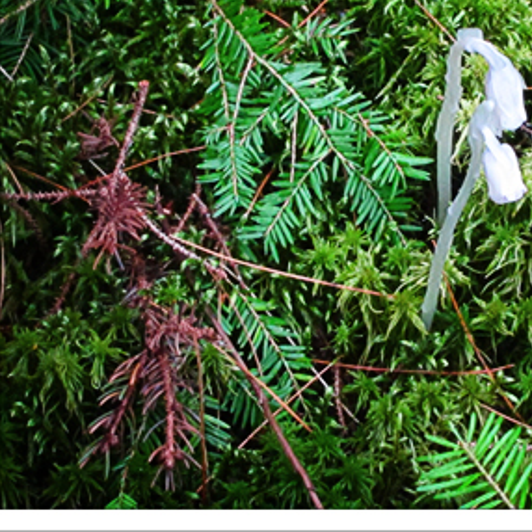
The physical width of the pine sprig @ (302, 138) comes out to 80 mm.
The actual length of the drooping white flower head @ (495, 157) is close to 39 mm.
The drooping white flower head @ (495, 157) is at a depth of 579 mm.
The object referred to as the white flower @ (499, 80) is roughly 41 mm long.
